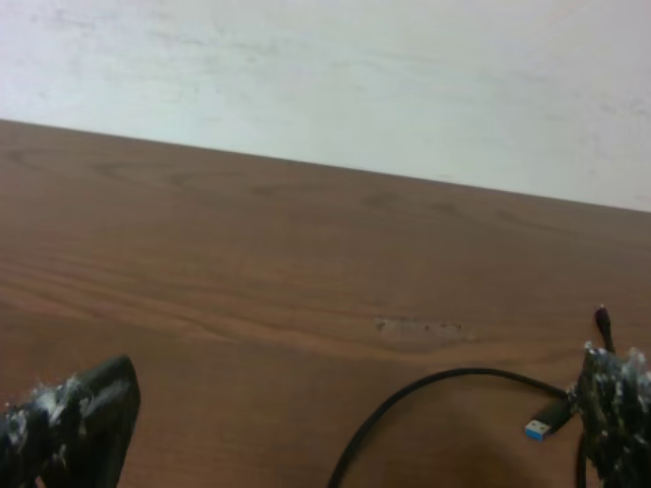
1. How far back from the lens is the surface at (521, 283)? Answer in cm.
It's 42.2 cm away.
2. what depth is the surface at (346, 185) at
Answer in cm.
57.7 cm from the camera.
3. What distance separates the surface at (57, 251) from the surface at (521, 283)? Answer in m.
Best guess: 0.429 m.
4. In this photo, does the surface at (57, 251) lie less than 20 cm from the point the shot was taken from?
no
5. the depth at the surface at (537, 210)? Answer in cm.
Its depth is about 56.5 cm.
